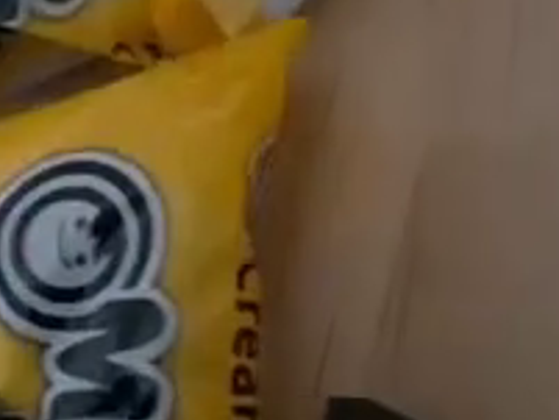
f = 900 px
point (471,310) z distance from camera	106 mm
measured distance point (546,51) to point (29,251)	63 mm
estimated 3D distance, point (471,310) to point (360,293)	13 mm
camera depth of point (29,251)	98 mm
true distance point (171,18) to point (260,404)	51 mm
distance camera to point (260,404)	113 mm
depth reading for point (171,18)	120 mm
